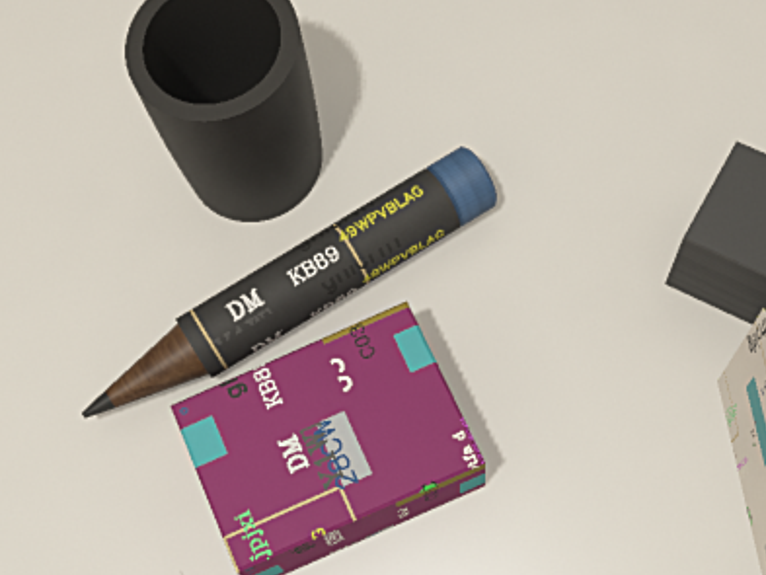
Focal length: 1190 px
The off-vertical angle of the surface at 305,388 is 90 degrees.
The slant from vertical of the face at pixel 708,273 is 0 degrees.
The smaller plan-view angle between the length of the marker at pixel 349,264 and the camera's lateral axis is 32 degrees.
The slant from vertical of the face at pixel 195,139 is 0 degrees.
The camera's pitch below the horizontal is 67 degrees.
